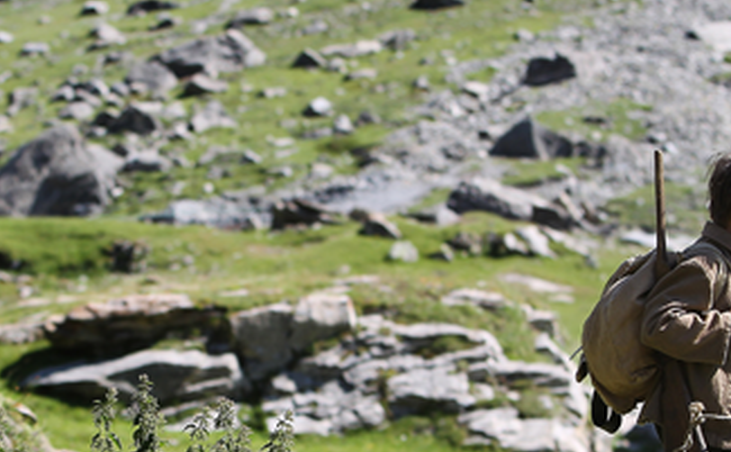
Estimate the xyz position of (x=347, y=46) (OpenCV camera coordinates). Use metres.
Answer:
(-0.74, -7.20, 51.22)

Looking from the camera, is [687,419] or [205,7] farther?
[205,7]

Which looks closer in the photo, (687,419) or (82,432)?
(687,419)

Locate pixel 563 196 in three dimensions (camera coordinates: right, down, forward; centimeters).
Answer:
(494, -73, 3238)

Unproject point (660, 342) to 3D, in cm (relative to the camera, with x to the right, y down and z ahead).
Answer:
(129, 51, 569)

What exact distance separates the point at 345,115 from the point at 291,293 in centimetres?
2567

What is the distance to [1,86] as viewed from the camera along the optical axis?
51.4m

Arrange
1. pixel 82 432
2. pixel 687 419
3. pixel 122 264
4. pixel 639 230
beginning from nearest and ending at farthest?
pixel 687 419 < pixel 82 432 < pixel 122 264 < pixel 639 230

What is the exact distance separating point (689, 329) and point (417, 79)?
4038cm

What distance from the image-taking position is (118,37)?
56676mm

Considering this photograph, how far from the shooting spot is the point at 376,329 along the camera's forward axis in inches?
681

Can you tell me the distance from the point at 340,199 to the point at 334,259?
13.2 metres

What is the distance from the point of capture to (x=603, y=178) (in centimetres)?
3650

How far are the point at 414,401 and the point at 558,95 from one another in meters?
28.3

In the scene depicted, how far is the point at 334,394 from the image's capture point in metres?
16.5

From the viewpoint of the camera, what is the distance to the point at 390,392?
16450 mm

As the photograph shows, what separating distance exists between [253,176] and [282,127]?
16.9 feet

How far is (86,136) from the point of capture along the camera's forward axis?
139 ft

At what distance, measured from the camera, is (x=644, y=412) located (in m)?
5.90

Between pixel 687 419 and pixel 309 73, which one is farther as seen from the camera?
pixel 309 73

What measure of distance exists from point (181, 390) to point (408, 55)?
34186 millimetres

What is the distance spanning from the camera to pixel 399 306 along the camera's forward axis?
705 inches

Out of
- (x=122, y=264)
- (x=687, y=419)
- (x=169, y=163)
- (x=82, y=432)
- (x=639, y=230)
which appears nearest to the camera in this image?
(x=687, y=419)
